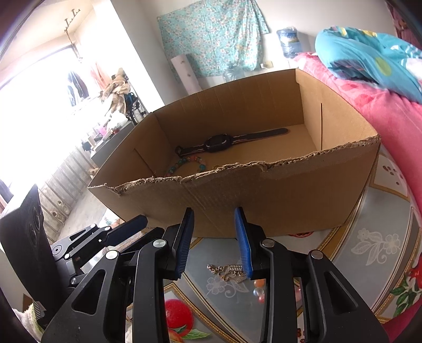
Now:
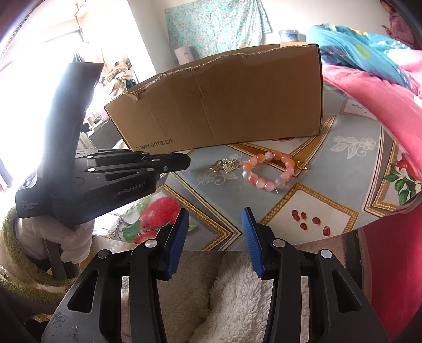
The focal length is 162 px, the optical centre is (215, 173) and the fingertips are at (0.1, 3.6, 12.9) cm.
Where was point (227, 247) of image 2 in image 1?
out of view
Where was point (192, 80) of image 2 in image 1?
[185, 191]
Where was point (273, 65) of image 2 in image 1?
[308, 173]
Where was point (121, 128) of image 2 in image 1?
[112, 208]
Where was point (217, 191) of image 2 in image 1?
[228, 304]
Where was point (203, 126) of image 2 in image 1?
[205, 226]
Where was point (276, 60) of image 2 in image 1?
[315, 169]
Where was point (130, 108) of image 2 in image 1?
[116, 198]
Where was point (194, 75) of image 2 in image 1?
[186, 187]
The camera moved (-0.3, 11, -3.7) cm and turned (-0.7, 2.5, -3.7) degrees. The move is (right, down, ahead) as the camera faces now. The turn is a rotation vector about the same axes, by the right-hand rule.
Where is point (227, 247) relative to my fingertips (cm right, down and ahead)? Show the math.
Match in image 1: out of view, so can't triangulate
Depth ~ 11.6 cm
Right of the camera ~ 0.9 cm
Down from the camera ~ 5.8 cm
From the fingertips = (right, down, depth) - fingertips = (0.9, 5.8, 11.6) - (0.1, 3.6, 12.9) = (0.8, 2.2, -1.3) cm
Is that point where the fingertips would close? maybe
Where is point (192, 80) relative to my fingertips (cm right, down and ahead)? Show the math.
Match in image 1: (185, 191)
Lens distortion: too large to triangulate
Depth ~ 15.2 cm
Right of the camera ~ -2.5 cm
Down from the camera ~ -9.9 cm
From the fingertips = (right, down, depth) - fingertips = (-2.5, -9.9, 15.2) - (0.1, 3.6, 12.9) = (-2.6, -13.5, 2.3) cm
Is that point where the fingertips would close? no
